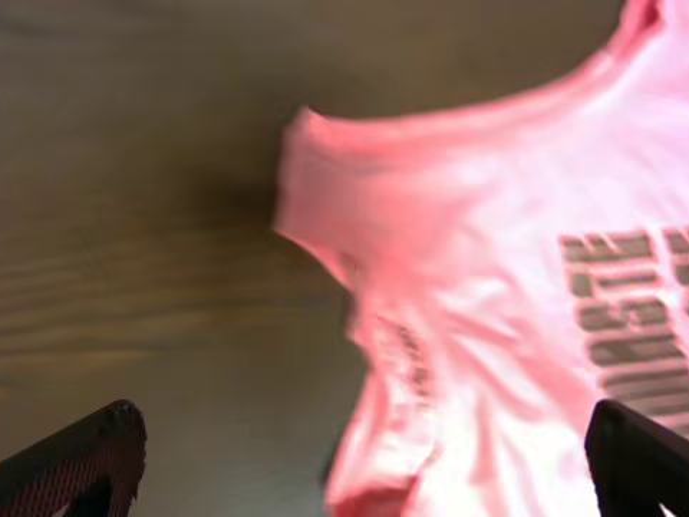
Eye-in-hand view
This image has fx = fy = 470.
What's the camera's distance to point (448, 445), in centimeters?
about 26.5 cm

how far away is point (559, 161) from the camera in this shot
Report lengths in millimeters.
about 314 mm

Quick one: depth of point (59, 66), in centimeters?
about 30.5 cm

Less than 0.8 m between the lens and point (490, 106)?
yes

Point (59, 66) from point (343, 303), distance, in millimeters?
about 239 mm

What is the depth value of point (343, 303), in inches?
about 11.0 in

